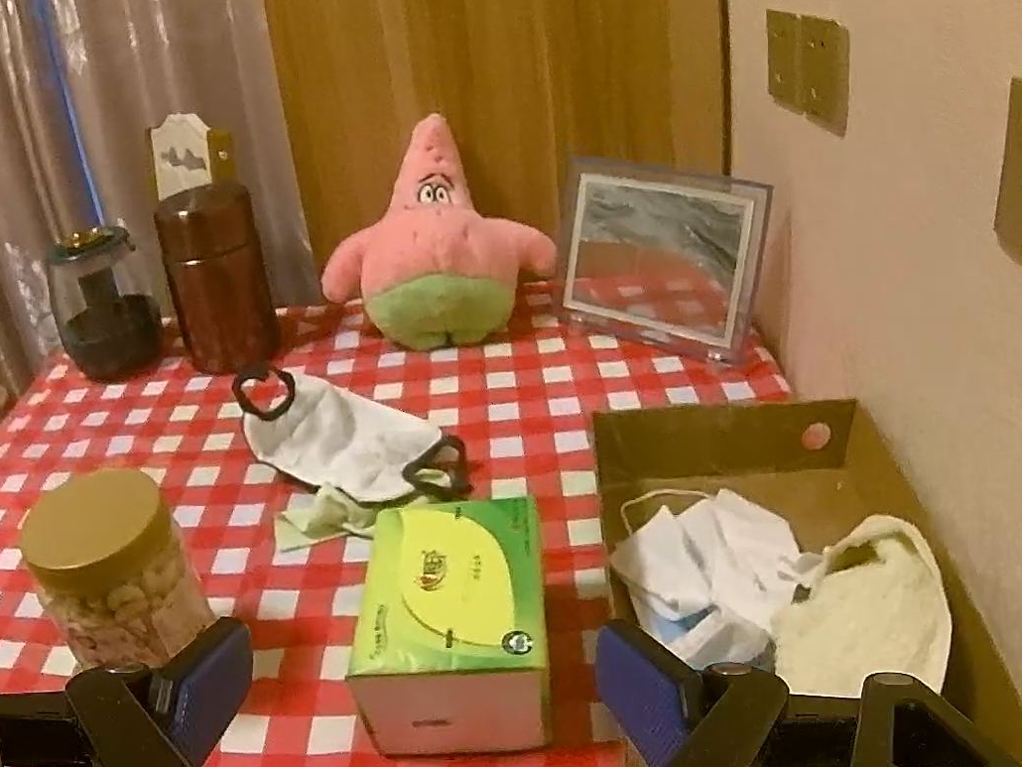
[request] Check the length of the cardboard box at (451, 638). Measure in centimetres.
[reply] About 14.4 centimetres.
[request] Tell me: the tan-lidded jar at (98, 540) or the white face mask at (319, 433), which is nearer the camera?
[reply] The tan-lidded jar.
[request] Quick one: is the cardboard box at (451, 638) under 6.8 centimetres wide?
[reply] No.
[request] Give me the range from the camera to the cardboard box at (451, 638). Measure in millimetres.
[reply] About 355 millimetres.
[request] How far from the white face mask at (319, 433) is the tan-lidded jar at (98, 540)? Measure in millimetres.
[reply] About 274 millimetres.
